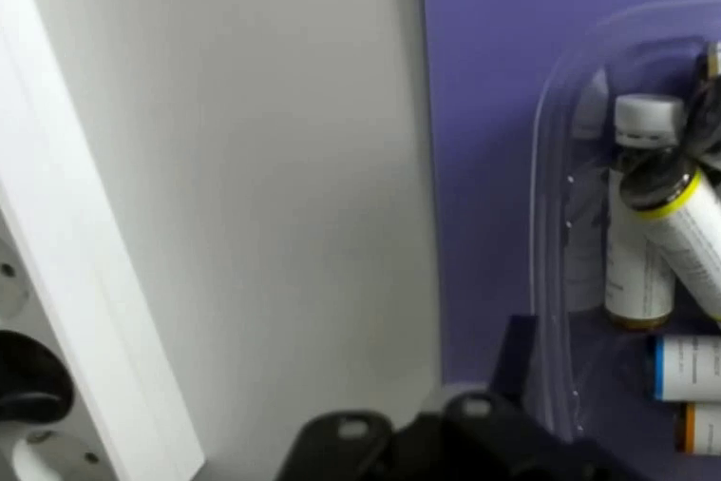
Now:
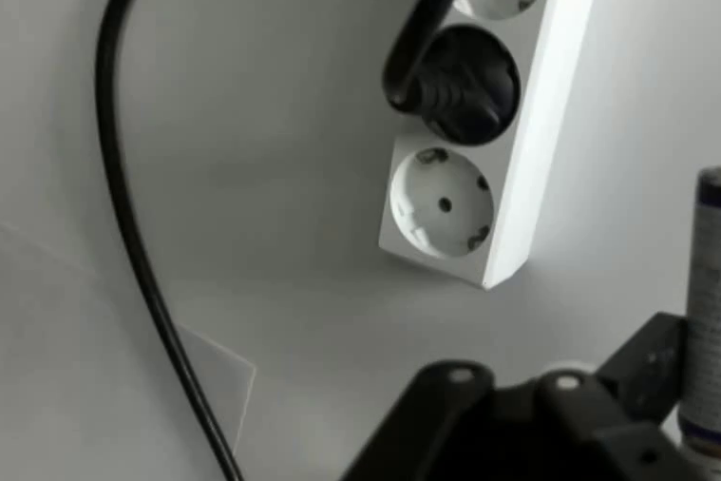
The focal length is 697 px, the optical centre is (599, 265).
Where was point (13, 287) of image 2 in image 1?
out of view
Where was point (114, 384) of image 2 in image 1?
out of view
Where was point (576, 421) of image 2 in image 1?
on the gripper
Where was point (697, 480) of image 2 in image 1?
on the gripper
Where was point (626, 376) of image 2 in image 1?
on the gripper
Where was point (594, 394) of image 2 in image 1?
on the gripper
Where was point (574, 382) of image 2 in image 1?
on the gripper
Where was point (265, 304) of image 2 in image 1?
out of view
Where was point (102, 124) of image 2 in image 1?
out of view
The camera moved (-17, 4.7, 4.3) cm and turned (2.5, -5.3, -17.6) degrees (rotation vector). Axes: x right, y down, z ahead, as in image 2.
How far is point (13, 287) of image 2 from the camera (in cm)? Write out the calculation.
Match in image 1: out of view, so can't triangulate
Depth ≈ 37.0 cm
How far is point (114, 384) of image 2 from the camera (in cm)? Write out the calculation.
Match in image 1: out of view, so can't triangulate
Depth ≈ 37.4 cm
